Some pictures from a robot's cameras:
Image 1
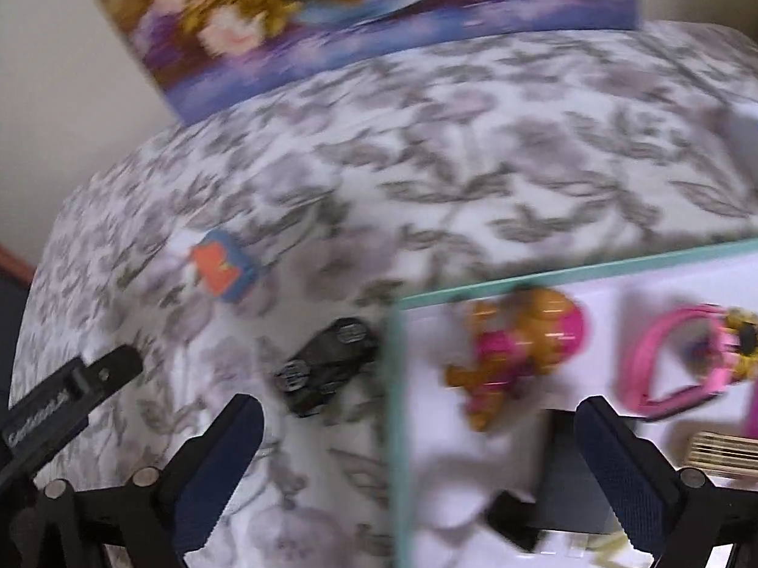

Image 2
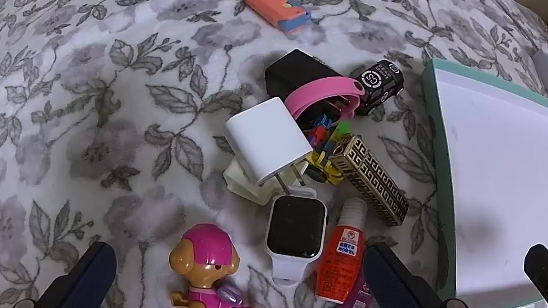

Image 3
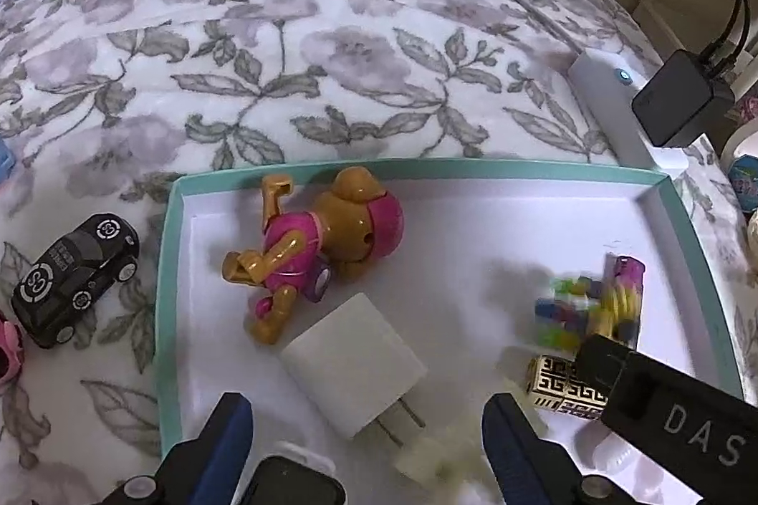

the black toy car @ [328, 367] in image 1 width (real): 3.5 centimetres
